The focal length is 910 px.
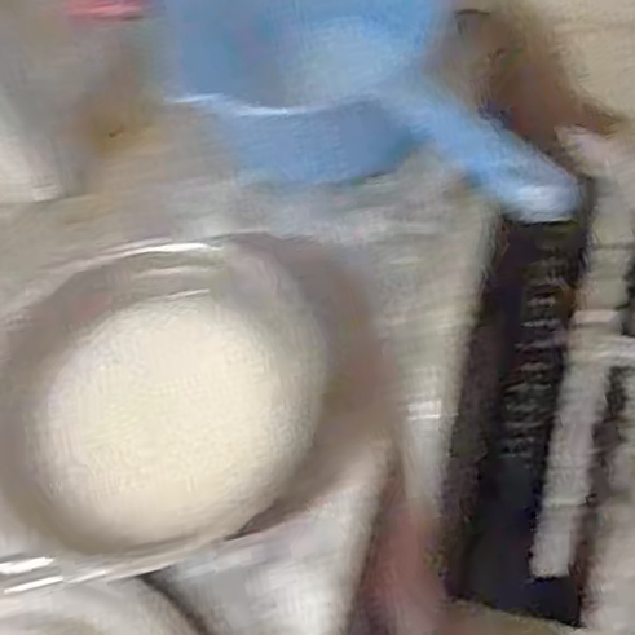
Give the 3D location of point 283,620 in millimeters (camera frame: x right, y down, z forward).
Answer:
(-16, 160, 502)

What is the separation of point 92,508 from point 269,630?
120 millimetres

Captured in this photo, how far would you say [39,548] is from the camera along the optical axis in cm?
53.5

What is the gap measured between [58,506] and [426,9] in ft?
1.325

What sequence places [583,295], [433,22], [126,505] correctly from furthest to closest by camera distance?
[433,22], [126,505], [583,295]

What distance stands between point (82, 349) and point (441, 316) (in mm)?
219

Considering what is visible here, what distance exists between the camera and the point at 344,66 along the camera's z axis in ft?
2.143

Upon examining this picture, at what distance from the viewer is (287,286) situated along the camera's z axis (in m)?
0.544

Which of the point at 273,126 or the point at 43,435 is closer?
the point at 43,435

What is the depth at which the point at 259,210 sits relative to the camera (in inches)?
24.47

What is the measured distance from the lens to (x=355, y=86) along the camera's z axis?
0.651 m

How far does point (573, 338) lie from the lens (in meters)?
0.468

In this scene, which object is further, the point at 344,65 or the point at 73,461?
the point at 344,65

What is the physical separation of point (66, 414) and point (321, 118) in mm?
273

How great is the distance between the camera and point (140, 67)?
684mm

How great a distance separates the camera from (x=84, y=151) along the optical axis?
2.252ft

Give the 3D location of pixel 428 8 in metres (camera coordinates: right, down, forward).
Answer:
(0.079, -0.222, 0.629)

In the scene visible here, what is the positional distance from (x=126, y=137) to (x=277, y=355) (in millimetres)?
253

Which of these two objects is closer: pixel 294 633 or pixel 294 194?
pixel 294 633

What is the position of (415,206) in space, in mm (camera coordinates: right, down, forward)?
(67, -76, 606)

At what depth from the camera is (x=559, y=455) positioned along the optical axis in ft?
1.566

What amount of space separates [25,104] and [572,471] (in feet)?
1.524

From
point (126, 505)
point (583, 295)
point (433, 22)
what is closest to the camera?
point (583, 295)
